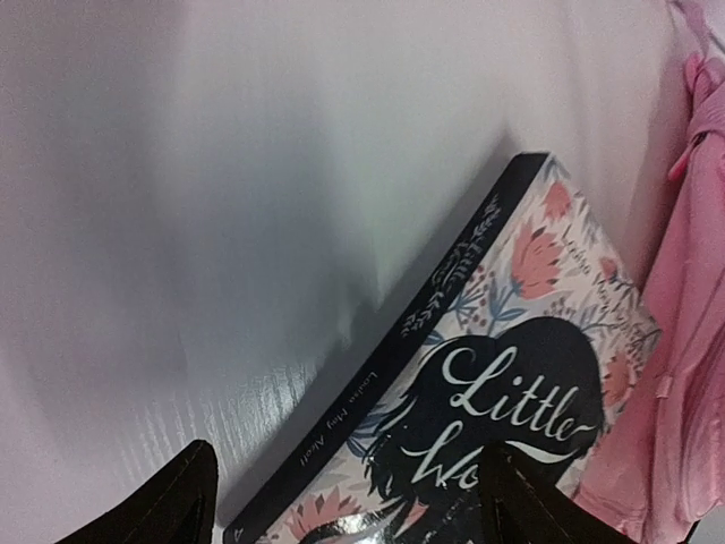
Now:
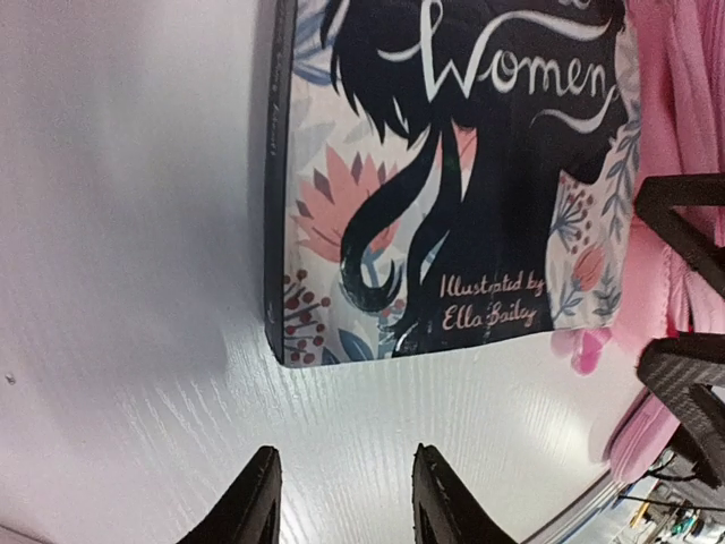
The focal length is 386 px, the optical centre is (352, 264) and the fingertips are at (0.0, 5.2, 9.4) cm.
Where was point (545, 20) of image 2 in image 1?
[525, 448]
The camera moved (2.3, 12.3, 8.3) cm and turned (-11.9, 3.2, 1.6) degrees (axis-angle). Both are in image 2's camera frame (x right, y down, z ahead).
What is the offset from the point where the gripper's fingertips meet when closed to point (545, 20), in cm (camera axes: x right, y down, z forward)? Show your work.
In image 1: (525, 448)
Lens distortion: too large to triangulate
Estimated depth ~ 9.2 cm
Right of the camera ~ 5.9 cm
Down from the camera ~ -7.5 cm
Offset = (right, down, depth) - fingertips = (5.9, -7.5, 9.2) - (0.0, 5.2, 9.4) = (5.9, -12.7, -0.2) cm
Would the fingertips close on that exact spot? no
